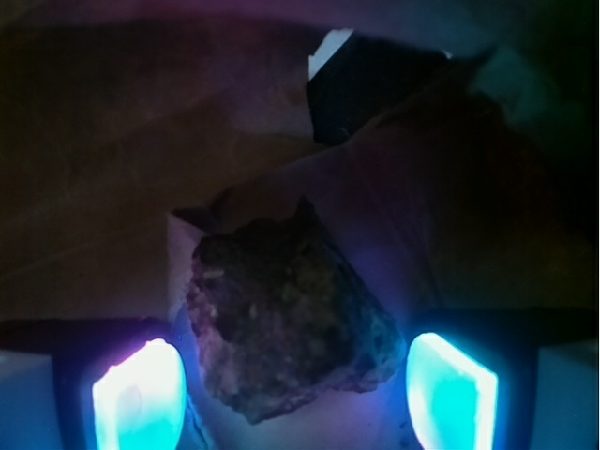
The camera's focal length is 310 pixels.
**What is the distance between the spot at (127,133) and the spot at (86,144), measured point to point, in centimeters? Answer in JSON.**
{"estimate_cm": 1.2}

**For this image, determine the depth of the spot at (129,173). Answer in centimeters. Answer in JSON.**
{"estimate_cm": 9.1}

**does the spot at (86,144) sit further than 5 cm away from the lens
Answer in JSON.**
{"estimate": true}

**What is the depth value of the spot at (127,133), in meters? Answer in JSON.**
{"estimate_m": 0.091}

